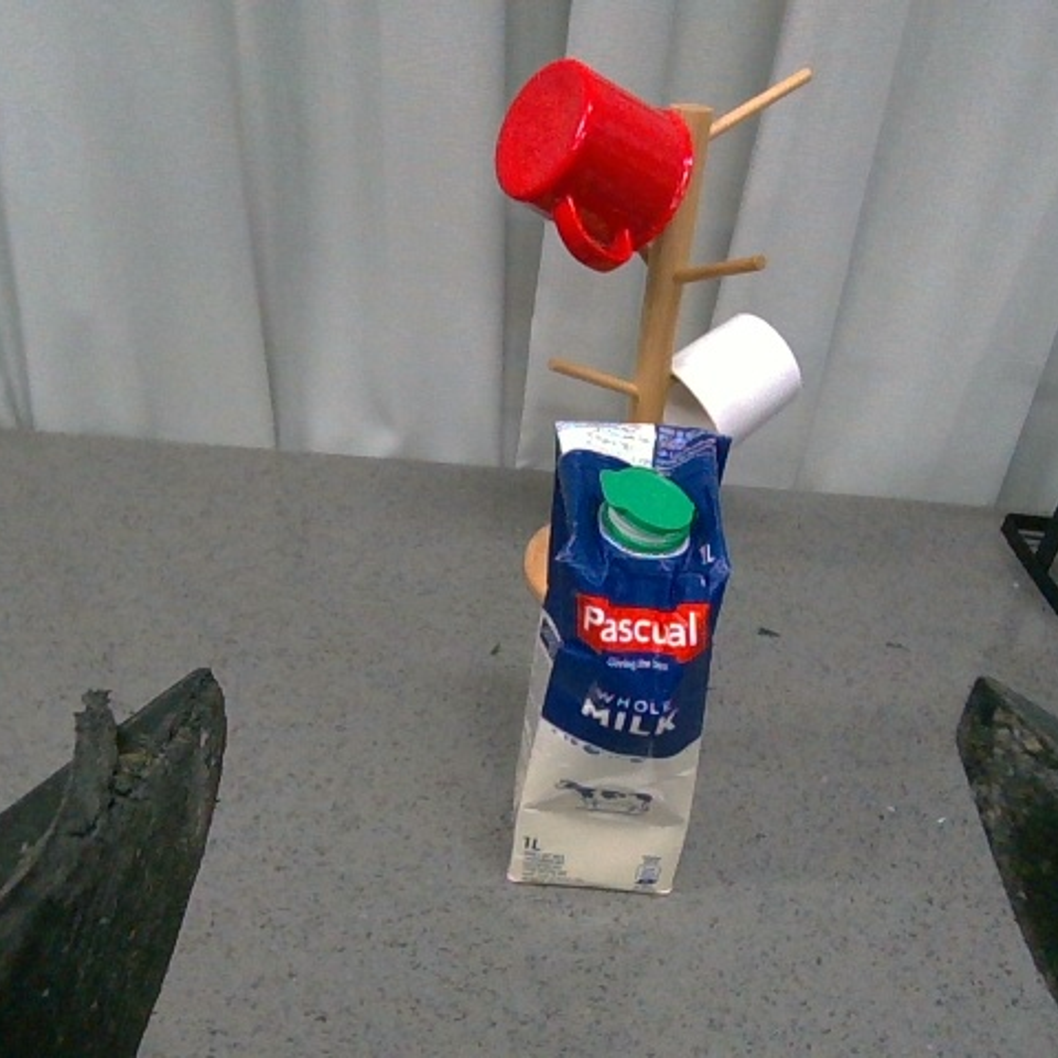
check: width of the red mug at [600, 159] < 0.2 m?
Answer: yes
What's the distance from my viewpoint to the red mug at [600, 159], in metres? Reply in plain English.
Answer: Roughly 0.398 m from the viewpoint.
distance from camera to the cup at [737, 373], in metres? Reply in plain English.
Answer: It's 0.509 m away.
